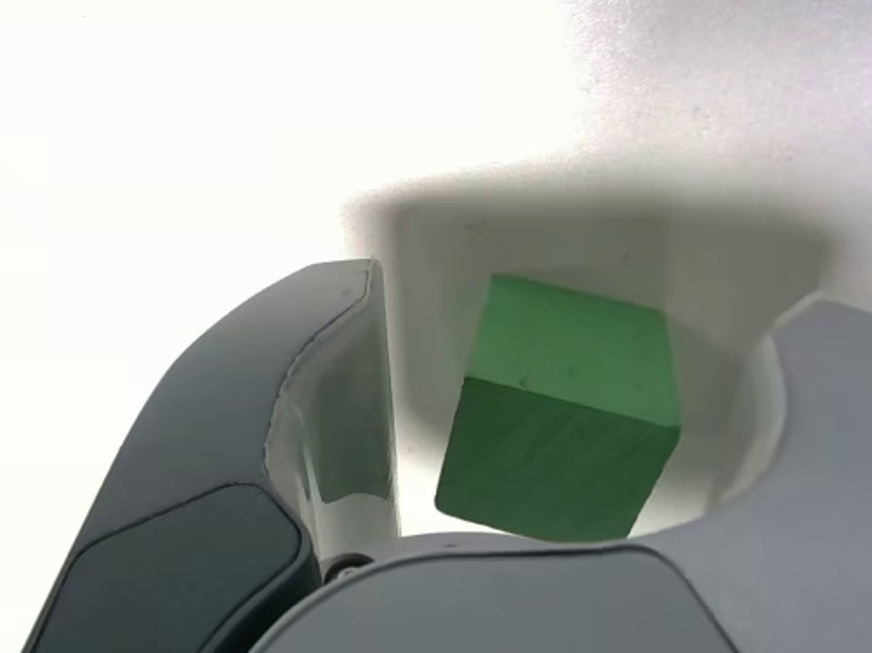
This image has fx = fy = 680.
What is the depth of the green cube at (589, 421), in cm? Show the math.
True size: about 3.9 cm
Edges: (463, 390), (674, 443)
Size in the image = sqrt((674 - 463)^2 + (443 - 390)^2) = 218 px
Depth = focal length * true size / size in the image = 680 * 3.9 / 218 = 12.2 cm
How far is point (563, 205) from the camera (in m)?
0.143
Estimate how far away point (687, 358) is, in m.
0.156
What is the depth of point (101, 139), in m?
0.164
